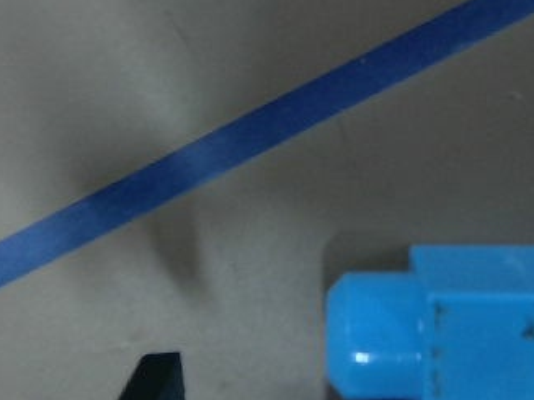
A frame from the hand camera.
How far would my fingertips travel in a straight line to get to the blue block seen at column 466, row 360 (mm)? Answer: Looks like 11 millimeters.
